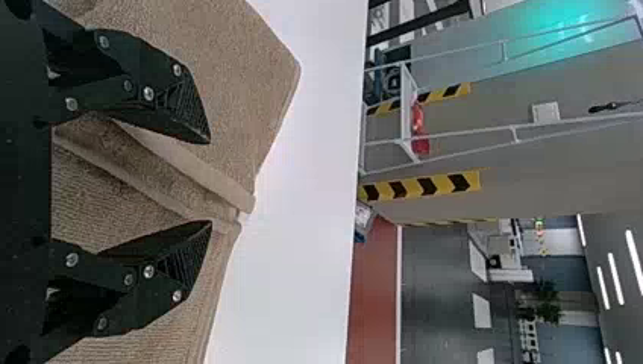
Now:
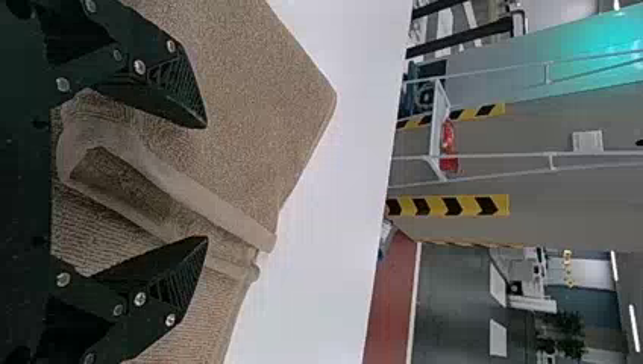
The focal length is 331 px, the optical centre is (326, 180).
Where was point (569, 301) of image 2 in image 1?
[544, 269]
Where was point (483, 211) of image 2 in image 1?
[456, 188]
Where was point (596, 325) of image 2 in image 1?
[570, 289]
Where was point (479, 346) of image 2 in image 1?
[465, 321]
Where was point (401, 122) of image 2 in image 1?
[372, 108]
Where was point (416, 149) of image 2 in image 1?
[388, 133]
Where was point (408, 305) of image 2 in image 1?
[394, 287]
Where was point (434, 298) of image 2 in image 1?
[418, 278]
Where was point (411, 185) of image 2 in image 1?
[386, 170]
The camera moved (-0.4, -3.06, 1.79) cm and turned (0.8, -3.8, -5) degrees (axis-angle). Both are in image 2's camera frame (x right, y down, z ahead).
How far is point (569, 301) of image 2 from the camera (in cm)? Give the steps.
Match in image 1: (544, 269)
Lens distortion: small
With the camera's turn undone = (544, 269) rotated by (-0.8, 3.8, 5) degrees = (569, 299)
Parallax in y = 299 − 301 = -2 px, too small to triangulate
Depth ≈ 1117.8 cm
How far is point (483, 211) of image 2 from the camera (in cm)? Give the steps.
Match in image 1: (456, 188)
Lens distortion: small
With the camera's turn undone = (456, 188) rotated by (-0.8, 3.8, 5) degrees = (481, 206)
Parallax in y = 206 − 211 = -5 px, too small to triangulate
Depth ≈ 186.6 cm
